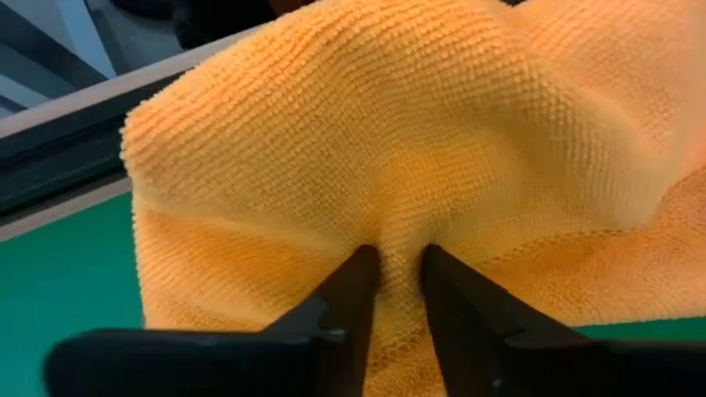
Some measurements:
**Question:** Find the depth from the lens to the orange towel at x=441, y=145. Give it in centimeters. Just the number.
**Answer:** 9.2

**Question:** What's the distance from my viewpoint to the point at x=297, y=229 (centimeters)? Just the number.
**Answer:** 9.6

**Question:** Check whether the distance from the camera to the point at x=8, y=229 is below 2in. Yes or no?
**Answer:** No

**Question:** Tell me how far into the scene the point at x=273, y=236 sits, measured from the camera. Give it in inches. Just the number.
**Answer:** 3.9

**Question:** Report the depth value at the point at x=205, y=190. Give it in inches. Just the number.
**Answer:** 3.3

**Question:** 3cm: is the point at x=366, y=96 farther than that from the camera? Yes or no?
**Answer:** Yes

